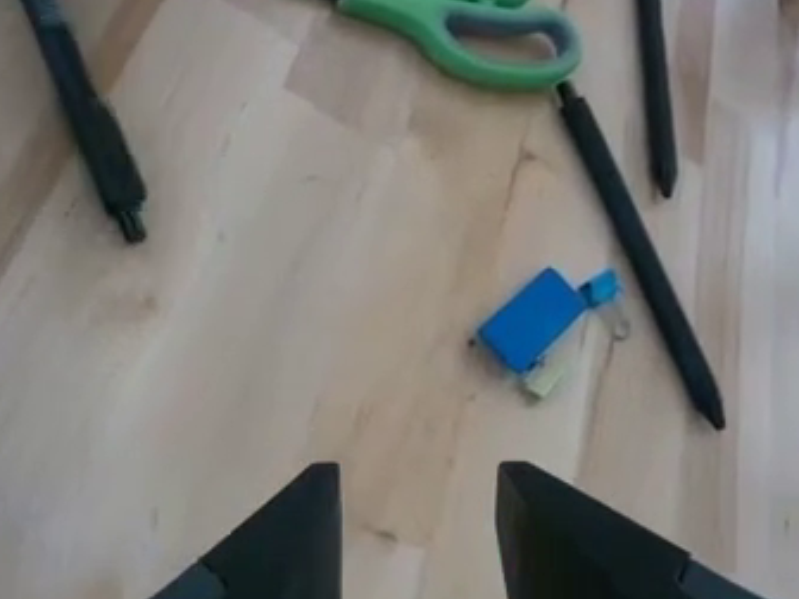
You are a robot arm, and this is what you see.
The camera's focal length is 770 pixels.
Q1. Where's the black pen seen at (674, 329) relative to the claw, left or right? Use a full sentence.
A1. The lateral correction needed for the black pen seen at (674, 329) is to the right.

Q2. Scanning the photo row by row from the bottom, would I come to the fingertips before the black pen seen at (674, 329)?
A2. Yep.

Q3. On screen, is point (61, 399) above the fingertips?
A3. Yep.

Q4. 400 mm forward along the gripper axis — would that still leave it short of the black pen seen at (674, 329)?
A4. nope

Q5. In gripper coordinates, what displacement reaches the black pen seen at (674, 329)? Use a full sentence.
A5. Measured from the fingertips in the gripper's own frame, the black pen seen at (674, 329) lies 109 mm right, 31 mm down and 176 mm forward.

